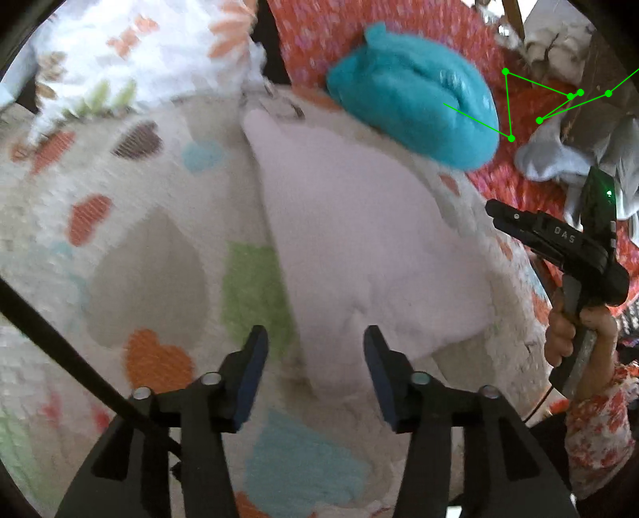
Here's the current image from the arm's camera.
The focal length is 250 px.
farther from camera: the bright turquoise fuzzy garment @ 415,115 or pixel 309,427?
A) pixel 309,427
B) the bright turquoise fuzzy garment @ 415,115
B
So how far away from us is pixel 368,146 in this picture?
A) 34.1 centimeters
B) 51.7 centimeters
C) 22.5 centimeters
A
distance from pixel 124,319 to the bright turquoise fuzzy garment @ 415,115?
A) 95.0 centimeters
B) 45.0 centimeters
B
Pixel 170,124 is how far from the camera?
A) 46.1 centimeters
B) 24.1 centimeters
B
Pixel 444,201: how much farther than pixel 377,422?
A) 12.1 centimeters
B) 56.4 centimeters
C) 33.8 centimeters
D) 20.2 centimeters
D
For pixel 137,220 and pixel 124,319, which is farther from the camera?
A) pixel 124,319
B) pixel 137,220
B
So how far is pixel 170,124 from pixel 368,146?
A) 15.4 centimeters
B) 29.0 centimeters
B
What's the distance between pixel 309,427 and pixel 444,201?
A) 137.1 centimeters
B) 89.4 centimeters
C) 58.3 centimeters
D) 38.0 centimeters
D
